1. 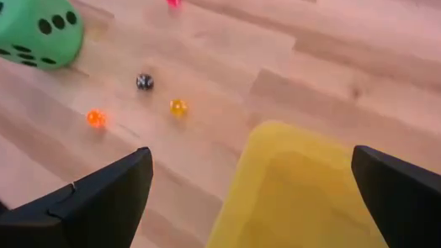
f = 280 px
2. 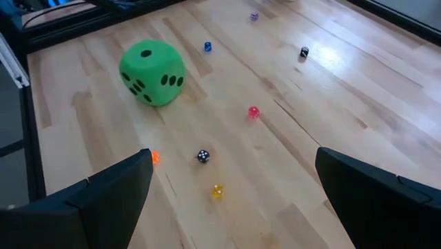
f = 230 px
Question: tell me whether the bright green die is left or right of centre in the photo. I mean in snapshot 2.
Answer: Left.

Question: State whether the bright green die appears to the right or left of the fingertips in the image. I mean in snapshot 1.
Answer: Left.

